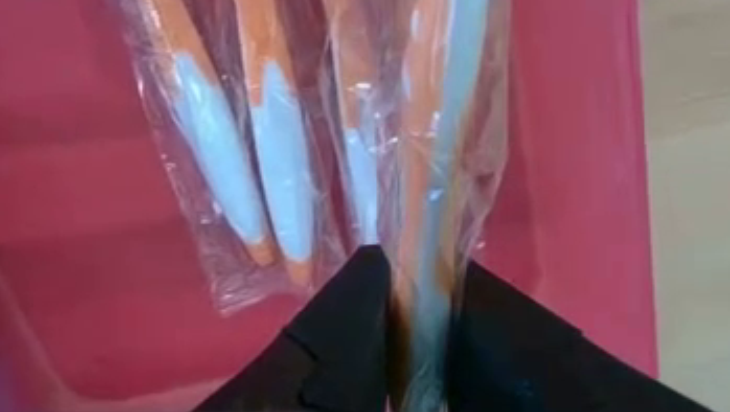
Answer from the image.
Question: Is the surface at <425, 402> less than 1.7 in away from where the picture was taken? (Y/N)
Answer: N

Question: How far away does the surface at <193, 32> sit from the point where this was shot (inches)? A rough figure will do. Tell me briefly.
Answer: The surface at <193, 32> lies at roughly 6 in from the camera.

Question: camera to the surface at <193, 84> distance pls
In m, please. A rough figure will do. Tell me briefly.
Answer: In this image, the depth of the surface at <193, 84> is roughly 0.17 m.

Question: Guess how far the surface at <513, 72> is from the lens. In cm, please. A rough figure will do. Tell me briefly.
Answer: The surface at <513, 72> sits 19 cm from the camera.

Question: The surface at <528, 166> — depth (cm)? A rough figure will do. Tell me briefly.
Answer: The distance from the camera to the surface at <528, 166> is 20 cm.

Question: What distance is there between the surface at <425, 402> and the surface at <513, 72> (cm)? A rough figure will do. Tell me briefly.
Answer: The straight-line distance between the surface at <425, 402> and the surface at <513, 72> is 12 cm.

